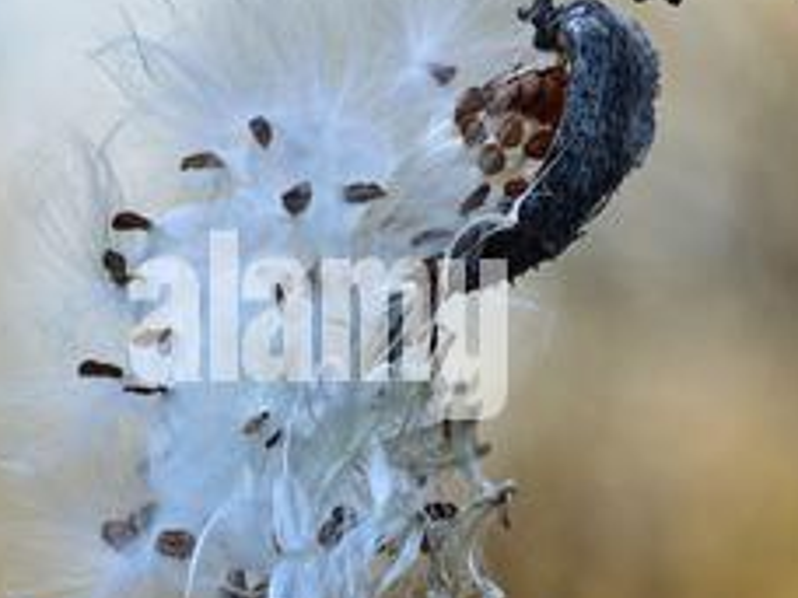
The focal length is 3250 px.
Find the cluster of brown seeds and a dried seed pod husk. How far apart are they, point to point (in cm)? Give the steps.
Cluster of brown seeds: pixel (509, 131), depth ≈ 64.1 cm
Dried seed pod husk: pixel (582, 138), depth ≈ 61.6 cm
Gap across the image ≈ 1.3 cm
Depth gap = 64.1 - 61.6 = 2.5 cm
Straight-line distance = √(gap across the image² + depth gap²) = √(1.3² + 2.5²) = 2.8 cm
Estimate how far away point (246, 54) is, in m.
0.67
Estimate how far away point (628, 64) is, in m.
0.62
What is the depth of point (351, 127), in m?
0.66
